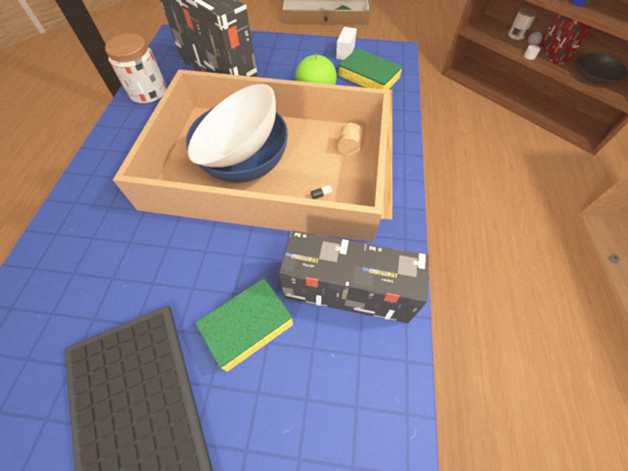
[INFO] point (150, 363) camera distance: 405 mm
[INFO] measured depth of point (334, 454): 369 mm
[INFO] depth at point (334, 210): 452 mm
[INFO] depth at the plug near (321, 192): 535 mm
[INFO] measured depth of the bowl near (235, 128): 551 mm
